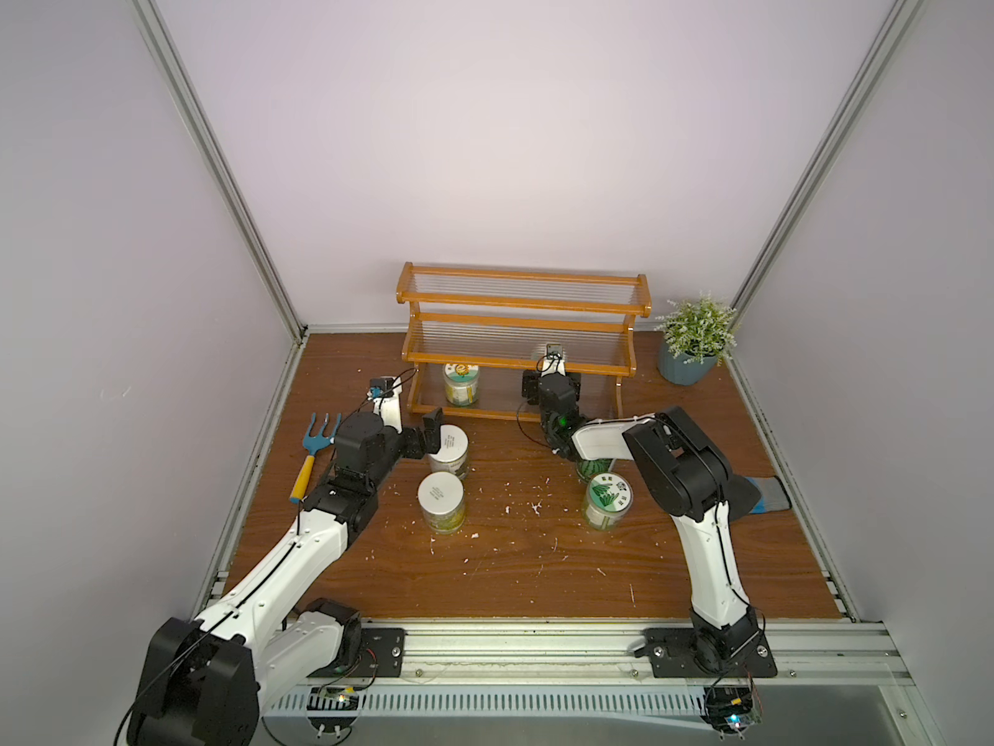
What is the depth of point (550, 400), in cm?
82.7
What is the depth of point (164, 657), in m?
0.404
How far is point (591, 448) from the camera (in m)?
0.747
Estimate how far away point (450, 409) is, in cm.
105.7
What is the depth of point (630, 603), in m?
0.801
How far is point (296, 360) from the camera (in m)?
1.207
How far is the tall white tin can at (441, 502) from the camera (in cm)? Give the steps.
Endpoints: (441, 470), (441, 534)
Physical size ≈ 12.0 cm
Size in the image = 534 − 470 = 64 px
Focal length ≈ 450 px
Depth = focal length × physical size / size in the image = 450 × 12.0 / 64 = 84.4 cm
